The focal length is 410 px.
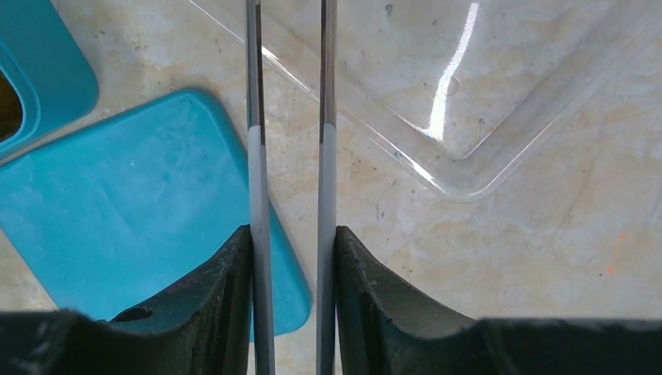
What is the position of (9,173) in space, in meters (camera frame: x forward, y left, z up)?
(0.255, 0.213, 0.009)

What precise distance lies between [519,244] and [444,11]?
0.507 feet

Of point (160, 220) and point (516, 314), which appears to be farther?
point (516, 314)

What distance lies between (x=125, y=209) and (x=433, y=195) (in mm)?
202

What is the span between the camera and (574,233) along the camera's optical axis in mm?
268

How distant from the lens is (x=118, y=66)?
0.235 metres

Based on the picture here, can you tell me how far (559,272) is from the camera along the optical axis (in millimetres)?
280

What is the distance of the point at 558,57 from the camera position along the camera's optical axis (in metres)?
0.226

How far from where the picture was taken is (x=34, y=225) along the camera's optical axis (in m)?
0.270

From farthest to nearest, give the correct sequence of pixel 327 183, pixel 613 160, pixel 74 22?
1. pixel 613 160
2. pixel 74 22
3. pixel 327 183

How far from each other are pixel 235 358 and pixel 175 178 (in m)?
0.184

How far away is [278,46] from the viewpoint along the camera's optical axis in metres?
0.229

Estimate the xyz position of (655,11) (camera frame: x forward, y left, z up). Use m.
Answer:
(0.216, -0.168, 0.091)

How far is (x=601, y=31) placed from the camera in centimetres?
22.1

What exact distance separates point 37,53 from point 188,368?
8.55 inches

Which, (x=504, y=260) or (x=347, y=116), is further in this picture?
(x=504, y=260)

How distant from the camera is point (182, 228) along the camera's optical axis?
26.7 centimetres
